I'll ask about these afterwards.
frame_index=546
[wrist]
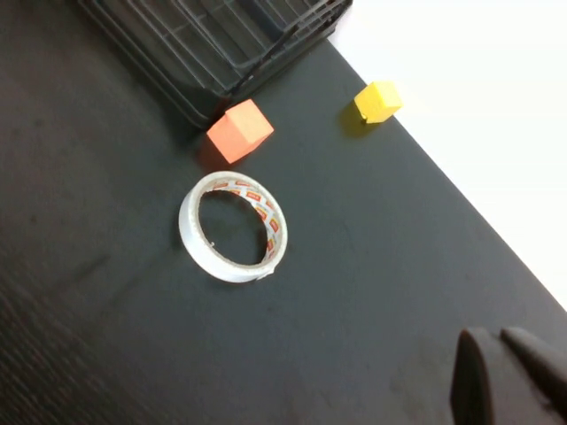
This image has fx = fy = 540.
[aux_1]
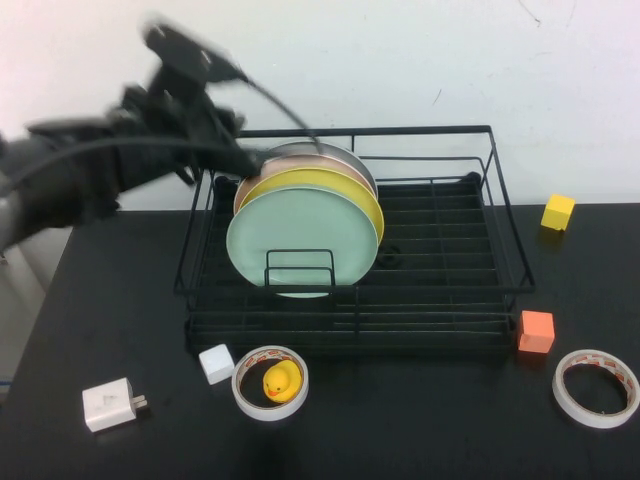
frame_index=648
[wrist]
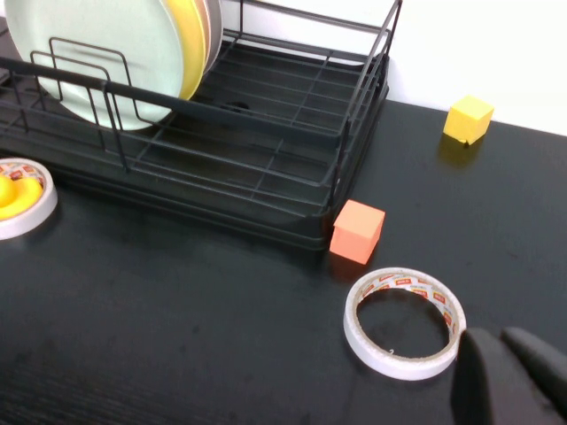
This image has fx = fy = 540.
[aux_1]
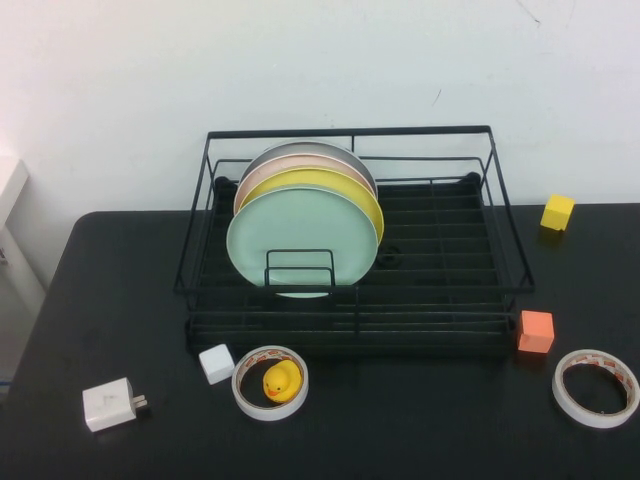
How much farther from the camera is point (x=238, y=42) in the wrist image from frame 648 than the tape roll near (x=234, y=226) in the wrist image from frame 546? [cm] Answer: 26.6 centimetres
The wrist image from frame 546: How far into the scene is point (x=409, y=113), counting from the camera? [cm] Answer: 72.6 centimetres
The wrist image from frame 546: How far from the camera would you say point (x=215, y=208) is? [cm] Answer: 47.4 centimetres
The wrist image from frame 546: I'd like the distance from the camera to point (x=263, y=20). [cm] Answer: 60.4 centimetres
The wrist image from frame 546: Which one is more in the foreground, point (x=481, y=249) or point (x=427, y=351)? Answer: point (x=427, y=351)
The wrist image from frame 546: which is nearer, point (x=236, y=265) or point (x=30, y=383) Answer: point (x=30, y=383)
